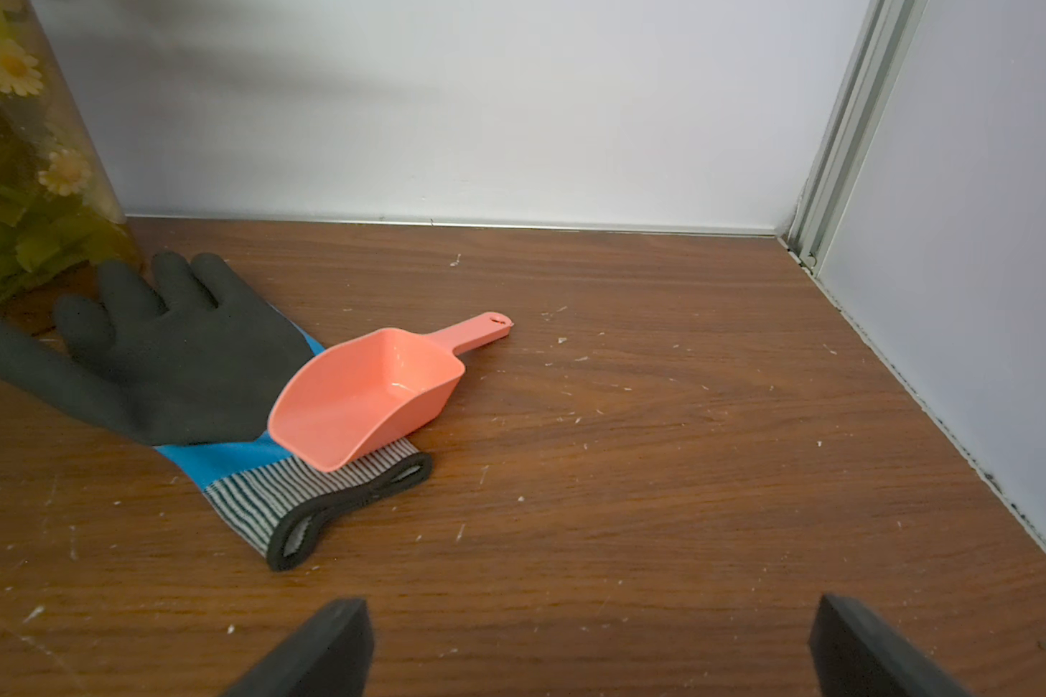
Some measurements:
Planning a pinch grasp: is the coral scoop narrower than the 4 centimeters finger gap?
No

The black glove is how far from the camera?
26.6 centimeters

